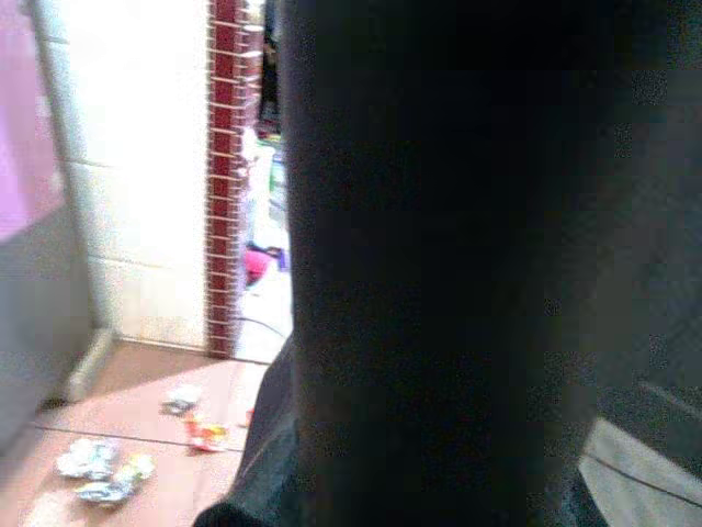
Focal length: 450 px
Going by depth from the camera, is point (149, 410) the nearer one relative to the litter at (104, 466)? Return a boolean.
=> False
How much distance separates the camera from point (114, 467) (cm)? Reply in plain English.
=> It's 91.9 cm away.
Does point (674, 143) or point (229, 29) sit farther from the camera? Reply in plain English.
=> Point (229, 29) sits farther back.
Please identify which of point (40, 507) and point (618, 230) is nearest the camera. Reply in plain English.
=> point (618, 230)
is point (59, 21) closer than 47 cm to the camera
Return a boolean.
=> False
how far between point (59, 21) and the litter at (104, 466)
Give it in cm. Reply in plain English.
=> That's roughly 88.6 cm.
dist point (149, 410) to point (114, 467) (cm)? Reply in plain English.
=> approx 15.6 cm
